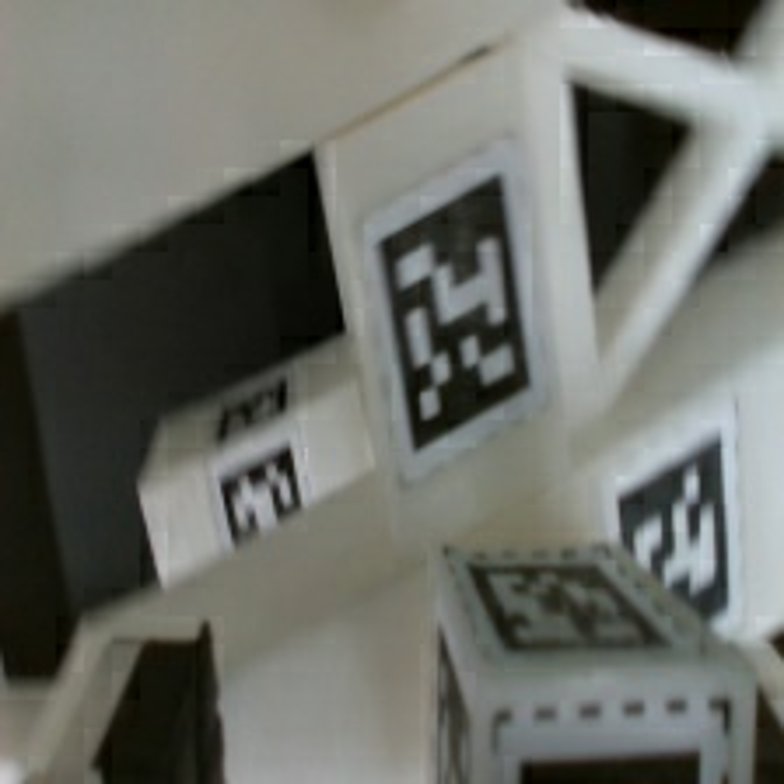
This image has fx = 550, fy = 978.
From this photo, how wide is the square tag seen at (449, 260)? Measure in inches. approx. 1.0 in
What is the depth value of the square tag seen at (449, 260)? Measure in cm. approx. 9.4 cm
